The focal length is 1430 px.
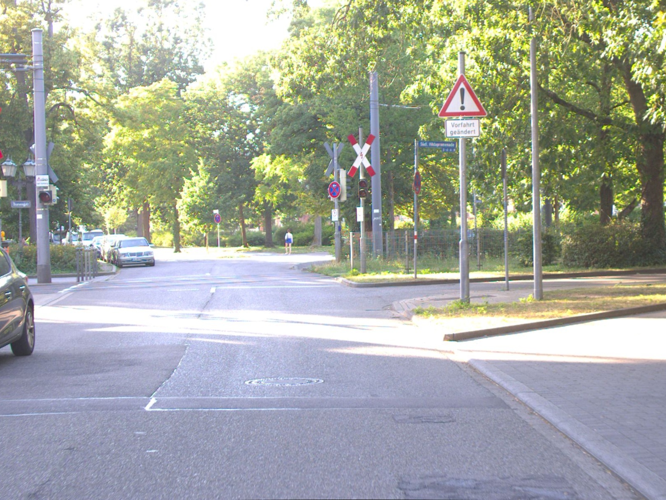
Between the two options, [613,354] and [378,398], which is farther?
[613,354]

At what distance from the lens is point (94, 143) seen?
2534 inches

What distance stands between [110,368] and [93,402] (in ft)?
10.7

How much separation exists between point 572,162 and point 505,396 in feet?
78.8

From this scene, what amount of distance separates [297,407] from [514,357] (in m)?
4.87

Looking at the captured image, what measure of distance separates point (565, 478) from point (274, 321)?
49.6 ft

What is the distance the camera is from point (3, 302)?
15.6 m

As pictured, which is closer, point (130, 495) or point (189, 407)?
point (130, 495)

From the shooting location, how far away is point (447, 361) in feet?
54.3

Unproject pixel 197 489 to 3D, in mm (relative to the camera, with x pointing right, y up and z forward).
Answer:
(-793, -1398, 8390)

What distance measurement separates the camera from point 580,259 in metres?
38.6

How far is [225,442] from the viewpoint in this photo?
10.2m

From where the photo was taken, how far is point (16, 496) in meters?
8.23

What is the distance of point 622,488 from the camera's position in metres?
8.45

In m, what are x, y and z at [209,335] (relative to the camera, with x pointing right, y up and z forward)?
(-1.78, -1.22, 20.61)

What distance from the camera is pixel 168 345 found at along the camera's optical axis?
18993 mm

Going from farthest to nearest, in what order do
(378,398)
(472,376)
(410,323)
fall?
1. (410,323)
2. (472,376)
3. (378,398)

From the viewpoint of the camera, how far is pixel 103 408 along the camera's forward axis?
12.1 meters

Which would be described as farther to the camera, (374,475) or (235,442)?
(235,442)

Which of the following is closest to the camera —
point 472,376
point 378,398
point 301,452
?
point 301,452

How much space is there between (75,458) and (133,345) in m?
9.54

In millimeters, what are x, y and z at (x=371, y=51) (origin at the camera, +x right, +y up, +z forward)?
(878, 4471, 32443)

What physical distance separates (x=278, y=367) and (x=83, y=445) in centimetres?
582
